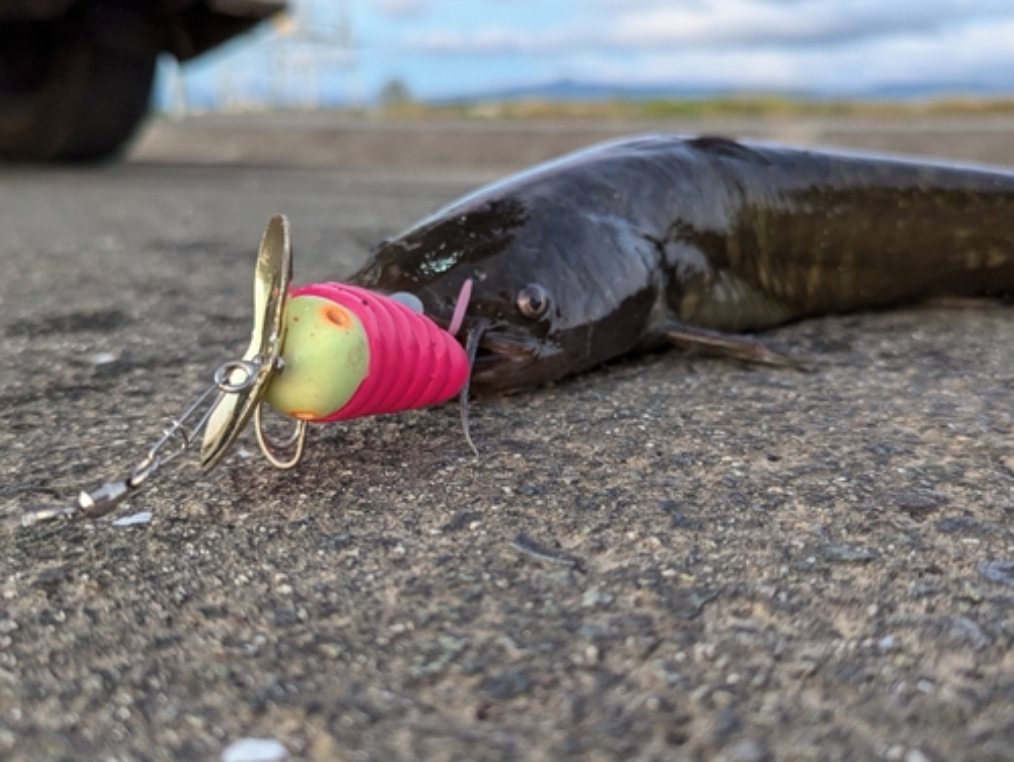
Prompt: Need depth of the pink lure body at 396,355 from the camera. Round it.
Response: About 0.30 meters

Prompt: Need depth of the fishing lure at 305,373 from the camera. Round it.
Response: About 0.29 meters

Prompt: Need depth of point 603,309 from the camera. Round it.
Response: About 0.38 meters

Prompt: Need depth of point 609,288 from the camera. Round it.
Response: About 0.39 meters

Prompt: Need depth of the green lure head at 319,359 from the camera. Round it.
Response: About 0.29 meters

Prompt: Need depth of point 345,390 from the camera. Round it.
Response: About 0.29 meters

